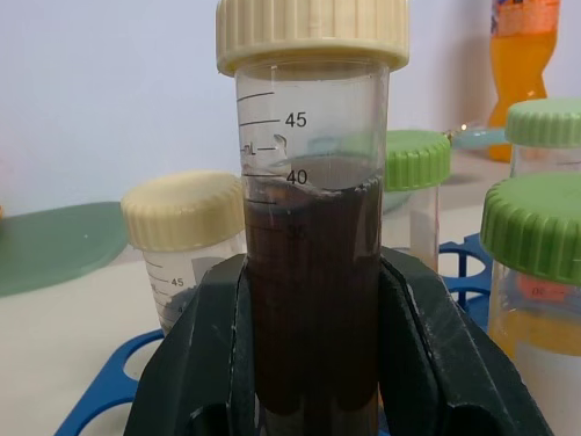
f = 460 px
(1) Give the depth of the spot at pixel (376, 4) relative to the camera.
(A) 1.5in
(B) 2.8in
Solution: B
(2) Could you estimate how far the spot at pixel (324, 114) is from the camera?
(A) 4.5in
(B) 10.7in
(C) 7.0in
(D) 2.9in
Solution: D
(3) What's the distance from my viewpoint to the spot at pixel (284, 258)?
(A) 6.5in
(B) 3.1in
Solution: B
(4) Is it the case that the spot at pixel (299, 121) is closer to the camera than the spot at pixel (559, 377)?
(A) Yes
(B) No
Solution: A
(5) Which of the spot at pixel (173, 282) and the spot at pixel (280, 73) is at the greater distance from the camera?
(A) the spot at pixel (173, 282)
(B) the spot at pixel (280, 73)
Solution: A
